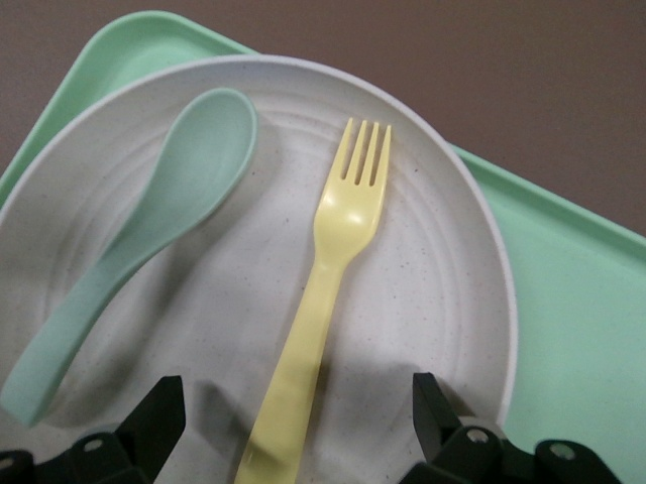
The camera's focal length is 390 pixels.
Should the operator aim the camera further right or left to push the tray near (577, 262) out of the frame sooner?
Left.
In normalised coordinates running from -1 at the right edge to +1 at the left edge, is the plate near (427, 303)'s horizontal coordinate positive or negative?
Negative.
